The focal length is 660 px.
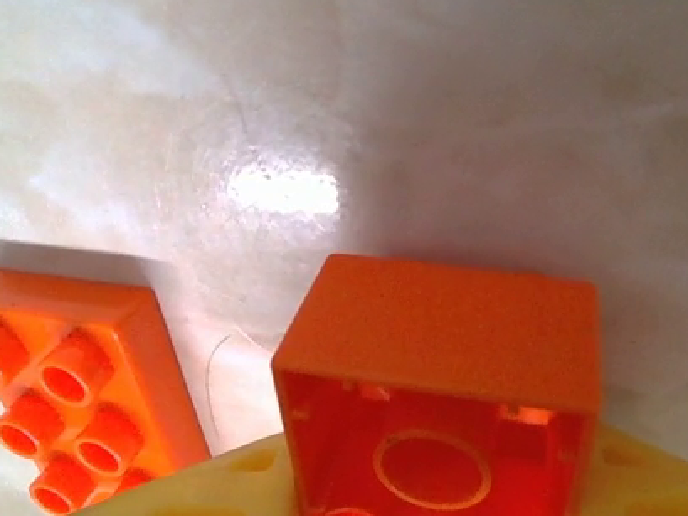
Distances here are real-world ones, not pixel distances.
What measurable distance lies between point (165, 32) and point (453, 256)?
1.72 inches

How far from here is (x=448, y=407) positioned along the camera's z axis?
0.07 m

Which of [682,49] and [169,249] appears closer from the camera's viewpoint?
[682,49]

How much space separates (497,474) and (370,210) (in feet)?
0.11

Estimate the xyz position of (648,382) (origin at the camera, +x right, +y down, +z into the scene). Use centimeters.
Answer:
(4.0, 1.6, 8.3)

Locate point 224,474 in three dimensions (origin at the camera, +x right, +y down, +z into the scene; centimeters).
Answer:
(-1.3, 2.5, 8.0)

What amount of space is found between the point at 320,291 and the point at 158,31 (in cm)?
3.6

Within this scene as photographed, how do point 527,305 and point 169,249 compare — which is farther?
point 169,249

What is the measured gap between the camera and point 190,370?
11.4 centimetres

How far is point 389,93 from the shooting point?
73 mm

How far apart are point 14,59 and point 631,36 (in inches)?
3.01

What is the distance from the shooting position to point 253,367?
10.9 cm

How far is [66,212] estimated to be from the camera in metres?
0.10

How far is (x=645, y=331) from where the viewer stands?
79 mm

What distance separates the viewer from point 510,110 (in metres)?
0.07

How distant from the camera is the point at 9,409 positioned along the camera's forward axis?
0.12 metres

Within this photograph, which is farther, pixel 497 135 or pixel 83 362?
pixel 83 362
